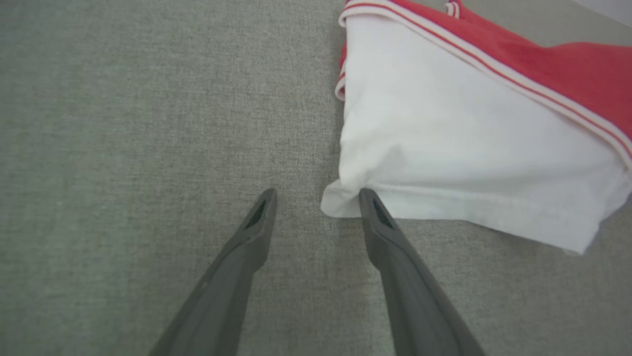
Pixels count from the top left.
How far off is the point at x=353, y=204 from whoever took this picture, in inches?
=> about 3.9 in
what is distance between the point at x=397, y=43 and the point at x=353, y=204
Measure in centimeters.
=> about 7.5 cm
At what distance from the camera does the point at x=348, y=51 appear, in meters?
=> about 0.108 m
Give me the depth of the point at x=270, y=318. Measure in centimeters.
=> about 8.6 cm
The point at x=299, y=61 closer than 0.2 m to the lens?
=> yes
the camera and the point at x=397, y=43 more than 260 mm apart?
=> no
